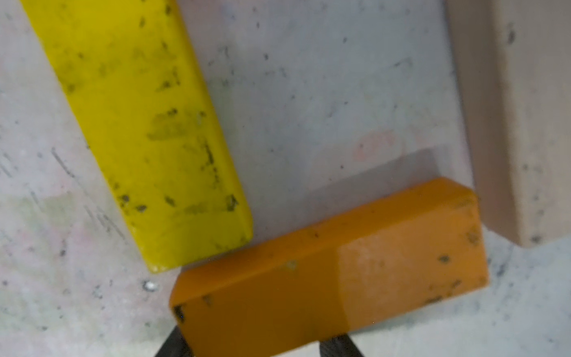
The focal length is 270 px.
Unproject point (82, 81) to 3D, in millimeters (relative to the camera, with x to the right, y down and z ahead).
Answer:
(-45, -20, 55)

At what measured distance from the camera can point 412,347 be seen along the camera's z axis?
0.338 feet

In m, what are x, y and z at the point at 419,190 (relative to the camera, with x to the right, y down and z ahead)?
(0.037, 0.003, 0.084)

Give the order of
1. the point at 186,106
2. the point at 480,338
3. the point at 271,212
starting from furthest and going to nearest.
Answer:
the point at 480,338
the point at 271,212
the point at 186,106

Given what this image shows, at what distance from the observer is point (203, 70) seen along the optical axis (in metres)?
0.069

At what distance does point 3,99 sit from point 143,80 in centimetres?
4.7

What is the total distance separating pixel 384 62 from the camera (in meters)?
0.076

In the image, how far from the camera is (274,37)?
70 millimetres

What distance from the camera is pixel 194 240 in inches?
2.67

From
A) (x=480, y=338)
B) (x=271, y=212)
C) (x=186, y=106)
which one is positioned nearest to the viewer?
(x=186, y=106)

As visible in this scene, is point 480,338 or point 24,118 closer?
point 24,118

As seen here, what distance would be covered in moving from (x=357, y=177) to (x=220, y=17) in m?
0.055

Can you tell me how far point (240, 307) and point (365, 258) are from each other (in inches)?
1.37

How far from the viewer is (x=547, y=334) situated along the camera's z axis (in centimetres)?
10.7

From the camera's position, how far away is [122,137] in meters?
0.059

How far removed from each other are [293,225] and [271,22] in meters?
0.052

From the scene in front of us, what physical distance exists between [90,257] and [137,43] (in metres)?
0.065

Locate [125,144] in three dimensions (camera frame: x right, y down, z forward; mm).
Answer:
(-37, -7, 59)

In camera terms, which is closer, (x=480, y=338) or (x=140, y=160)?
(x=140, y=160)

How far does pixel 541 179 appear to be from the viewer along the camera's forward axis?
0.078 meters

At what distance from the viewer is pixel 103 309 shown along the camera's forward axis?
0.086 meters

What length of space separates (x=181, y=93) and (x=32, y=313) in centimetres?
9.1

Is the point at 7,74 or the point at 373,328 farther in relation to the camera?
the point at 373,328
